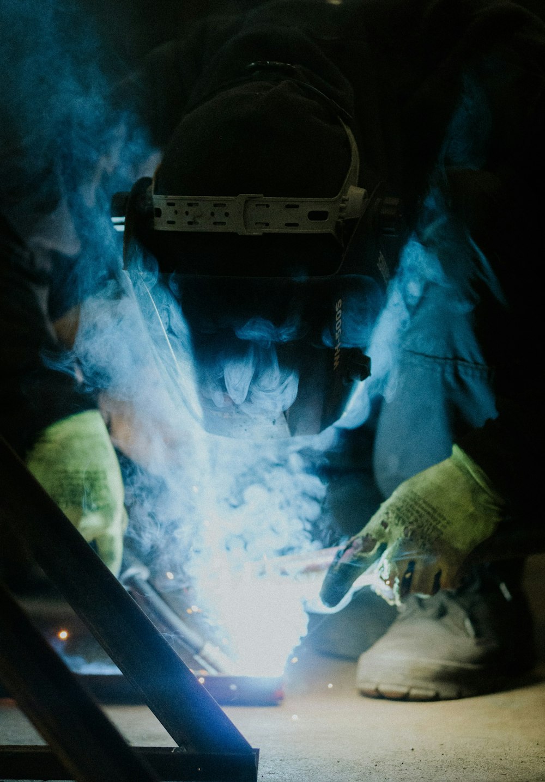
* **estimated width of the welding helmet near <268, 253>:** 0.24 m.
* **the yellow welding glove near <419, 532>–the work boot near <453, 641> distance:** 0.15 m.
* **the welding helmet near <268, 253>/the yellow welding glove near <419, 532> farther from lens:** The yellow welding glove.
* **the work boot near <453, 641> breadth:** 0.12 m.
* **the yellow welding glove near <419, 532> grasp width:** 0.11 m.
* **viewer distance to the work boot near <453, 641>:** 1.10 m.
